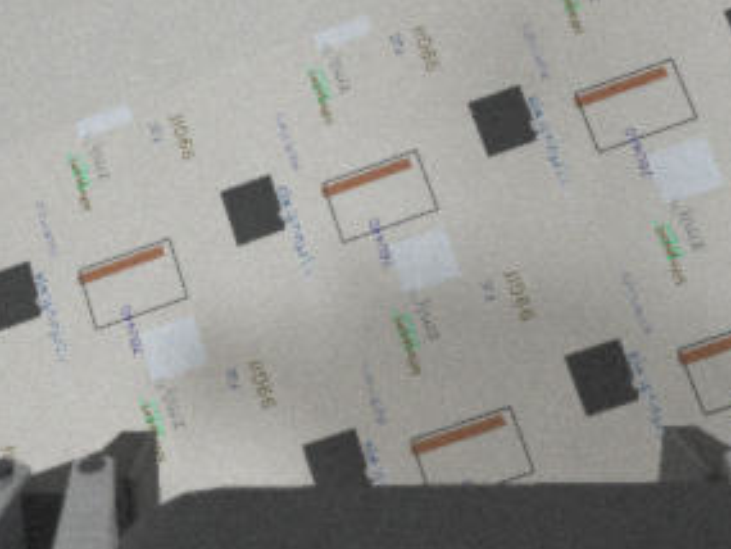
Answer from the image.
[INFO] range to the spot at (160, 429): 0.236 m
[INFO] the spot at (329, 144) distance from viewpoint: 0.240 m
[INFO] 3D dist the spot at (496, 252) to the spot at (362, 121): 0.057 m
